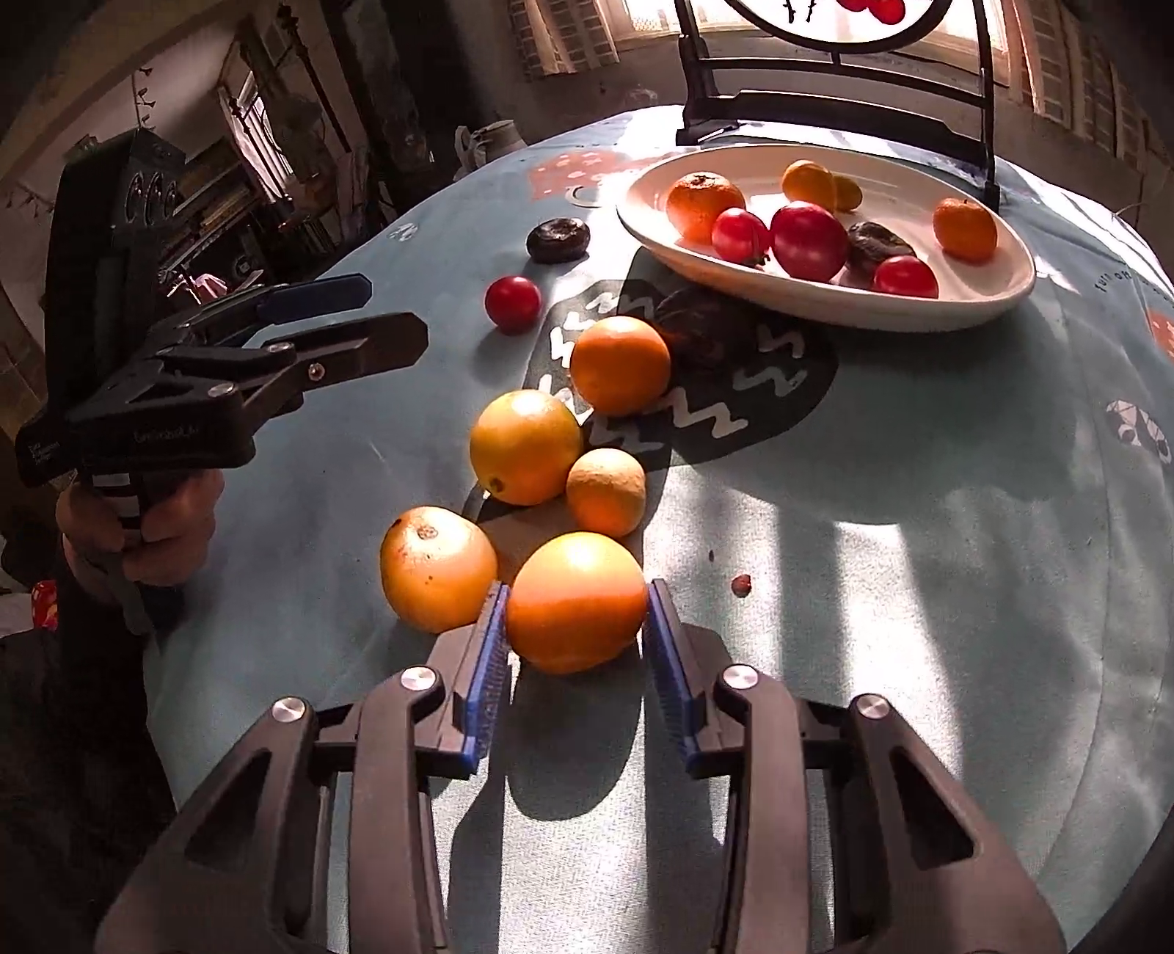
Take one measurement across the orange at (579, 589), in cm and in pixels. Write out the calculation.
True size ≈ 3.7 cm
Opposite edges: (565, 674), (589, 532)
Size in pixels = √((589 - 565)² + (674 - 532)²) = 144 px
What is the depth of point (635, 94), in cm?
84.6
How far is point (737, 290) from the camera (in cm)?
16.5
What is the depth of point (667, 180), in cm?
26.2
